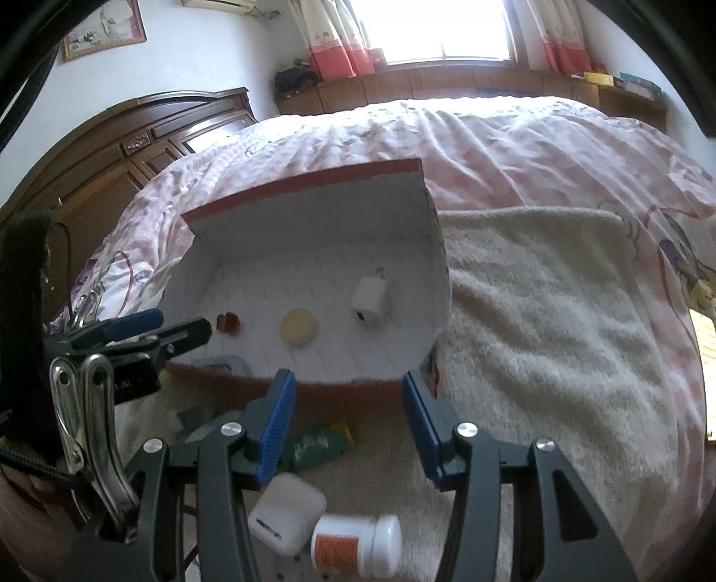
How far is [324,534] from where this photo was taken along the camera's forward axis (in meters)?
0.11

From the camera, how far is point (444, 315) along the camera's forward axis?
148 millimetres

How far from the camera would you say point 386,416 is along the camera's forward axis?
17.2cm

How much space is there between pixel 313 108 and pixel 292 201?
2287 mm

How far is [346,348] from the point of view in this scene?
8.22 inches

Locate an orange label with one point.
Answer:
(352,544)

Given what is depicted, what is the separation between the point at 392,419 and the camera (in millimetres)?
170

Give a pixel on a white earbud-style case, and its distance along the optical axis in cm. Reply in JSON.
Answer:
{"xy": [285, 514], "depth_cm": 13.1}

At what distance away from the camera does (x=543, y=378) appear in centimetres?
14.5

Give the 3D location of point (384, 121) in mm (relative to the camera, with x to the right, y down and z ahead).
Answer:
(76, -366, 451)

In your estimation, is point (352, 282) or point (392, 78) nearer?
point (352, 282)

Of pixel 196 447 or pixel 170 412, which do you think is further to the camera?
pixel 170 412

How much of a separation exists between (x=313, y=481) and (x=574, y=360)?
20.3 cm

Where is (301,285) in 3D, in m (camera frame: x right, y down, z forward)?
(-0.043, -0.020, 0.264)

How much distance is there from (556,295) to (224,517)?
0.25 meters

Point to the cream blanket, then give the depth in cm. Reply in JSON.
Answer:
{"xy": [559, 321], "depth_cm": 16.5}

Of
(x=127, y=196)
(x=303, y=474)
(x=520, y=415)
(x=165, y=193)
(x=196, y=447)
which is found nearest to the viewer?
(x=196, y=447)

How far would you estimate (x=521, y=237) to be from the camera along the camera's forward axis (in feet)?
0.72

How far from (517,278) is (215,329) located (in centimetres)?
29.5

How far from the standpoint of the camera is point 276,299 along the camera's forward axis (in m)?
0.26
